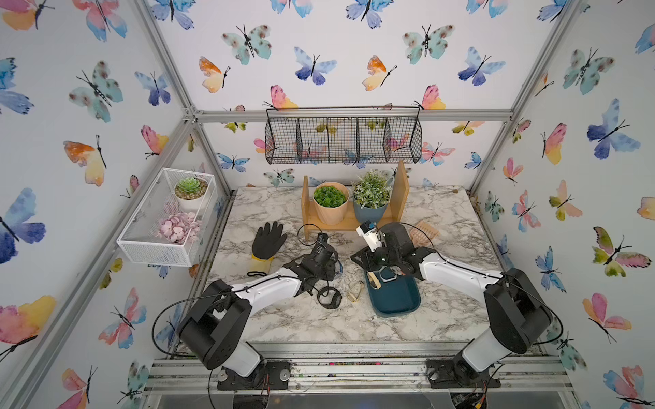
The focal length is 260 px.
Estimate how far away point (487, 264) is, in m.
0.988
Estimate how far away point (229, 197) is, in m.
1.250
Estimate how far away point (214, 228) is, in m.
1.155
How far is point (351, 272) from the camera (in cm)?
96.9
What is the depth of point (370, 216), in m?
1.026
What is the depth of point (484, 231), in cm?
114.6
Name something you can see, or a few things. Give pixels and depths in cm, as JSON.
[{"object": "pink pot green plant", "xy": [331, 199], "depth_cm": 93.0}, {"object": "white pot succulent", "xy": [189, 193], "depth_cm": 72.8}, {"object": "black wire basket", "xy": [395, 135], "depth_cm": 99.6}, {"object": "black work glove", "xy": [267, 238], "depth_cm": 103.6}, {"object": "blue pot flowering plant", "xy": [371, 192], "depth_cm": 90.2}, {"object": "pink artificial flowers", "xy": [181, 227], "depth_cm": 63.9}]
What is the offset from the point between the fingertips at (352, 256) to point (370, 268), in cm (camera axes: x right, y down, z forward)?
4.7, 1.9, -9.9
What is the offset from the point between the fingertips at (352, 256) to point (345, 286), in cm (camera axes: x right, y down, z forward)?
-2.4, 11.8, 6.2
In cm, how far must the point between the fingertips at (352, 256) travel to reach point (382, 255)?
13.9
